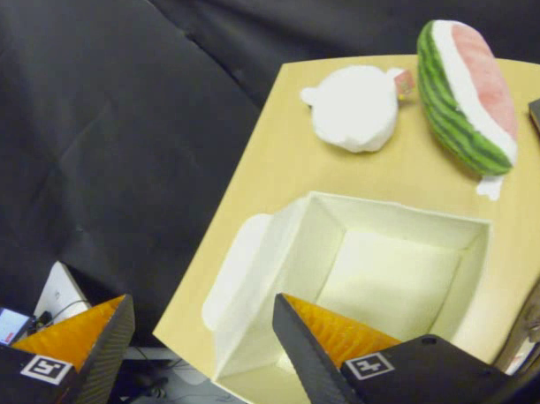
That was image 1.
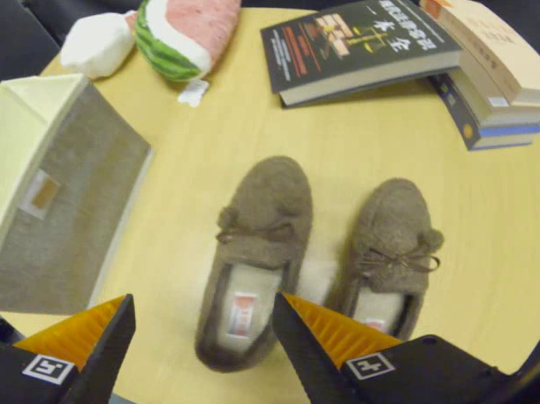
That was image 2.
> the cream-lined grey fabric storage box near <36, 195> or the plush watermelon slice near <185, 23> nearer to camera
The cream-lined grey fabric storage box
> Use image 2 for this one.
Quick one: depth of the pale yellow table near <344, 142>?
About 33.9 centimetres
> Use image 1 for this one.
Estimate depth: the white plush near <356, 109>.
About 39.4 centimetres
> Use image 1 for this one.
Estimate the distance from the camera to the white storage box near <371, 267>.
About 37.3 centimetres
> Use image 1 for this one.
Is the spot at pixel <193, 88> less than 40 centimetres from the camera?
No
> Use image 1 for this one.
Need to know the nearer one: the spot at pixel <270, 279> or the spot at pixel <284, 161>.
The spot at pixel <270, 279>
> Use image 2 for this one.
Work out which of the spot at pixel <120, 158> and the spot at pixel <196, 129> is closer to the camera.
The spot at pixel <120, 158>
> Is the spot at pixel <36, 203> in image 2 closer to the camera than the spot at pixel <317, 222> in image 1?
Yes
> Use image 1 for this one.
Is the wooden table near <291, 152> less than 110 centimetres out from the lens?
Yes
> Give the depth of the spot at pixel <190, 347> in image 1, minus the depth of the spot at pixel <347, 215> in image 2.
15.2 centimetres
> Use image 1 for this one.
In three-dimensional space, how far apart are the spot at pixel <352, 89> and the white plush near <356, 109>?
About 4.3 centimetres
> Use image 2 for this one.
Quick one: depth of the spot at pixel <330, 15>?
About 33.9 centimetres
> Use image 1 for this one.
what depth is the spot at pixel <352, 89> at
About 40.1 centimetres
